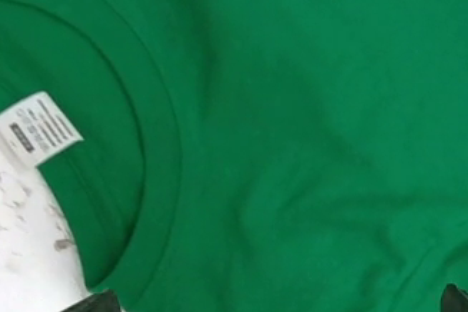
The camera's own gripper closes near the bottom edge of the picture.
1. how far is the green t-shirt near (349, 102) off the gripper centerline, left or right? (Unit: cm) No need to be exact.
Right by 4 cm
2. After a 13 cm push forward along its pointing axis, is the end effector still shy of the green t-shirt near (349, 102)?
Yes
